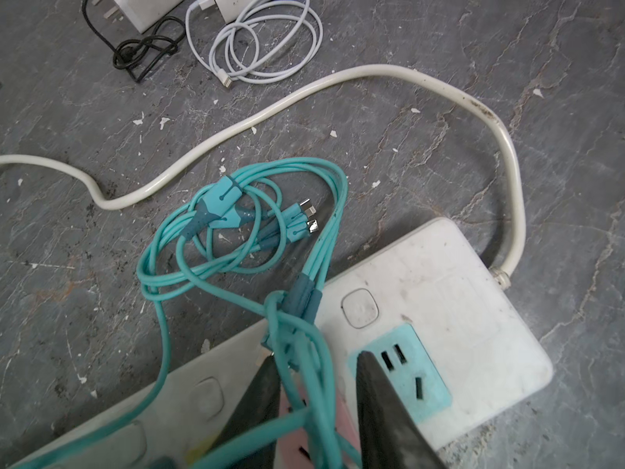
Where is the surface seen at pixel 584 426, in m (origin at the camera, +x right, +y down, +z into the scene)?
(0.130, 0.085, 0.125)

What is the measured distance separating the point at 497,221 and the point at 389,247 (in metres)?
0.08

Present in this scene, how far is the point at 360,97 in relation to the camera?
0.623 ft

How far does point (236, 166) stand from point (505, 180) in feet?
0.59

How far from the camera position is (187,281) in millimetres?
178

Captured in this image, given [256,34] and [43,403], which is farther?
[256,34]

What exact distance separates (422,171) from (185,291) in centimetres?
17.2

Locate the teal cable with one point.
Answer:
(247, 211)

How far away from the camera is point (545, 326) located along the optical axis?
0.450 feet

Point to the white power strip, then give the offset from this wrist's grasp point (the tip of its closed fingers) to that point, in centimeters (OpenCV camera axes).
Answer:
[450,284], offset (6.3, -2.5, 2.5)

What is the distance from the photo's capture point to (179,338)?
0.559 feet

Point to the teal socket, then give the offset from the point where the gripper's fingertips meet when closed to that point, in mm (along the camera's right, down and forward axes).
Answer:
(402, 377), offset (38, 12, 21)

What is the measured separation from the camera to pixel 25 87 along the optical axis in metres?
0.26

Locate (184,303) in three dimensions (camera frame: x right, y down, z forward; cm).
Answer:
(-8.3, 4.2, 17.5)

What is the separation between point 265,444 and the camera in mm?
66

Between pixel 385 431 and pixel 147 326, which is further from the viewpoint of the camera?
pixel 147 326

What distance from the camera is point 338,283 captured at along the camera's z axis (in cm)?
13.1

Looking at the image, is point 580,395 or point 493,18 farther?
point 493,18

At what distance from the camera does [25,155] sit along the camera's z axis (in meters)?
0.23
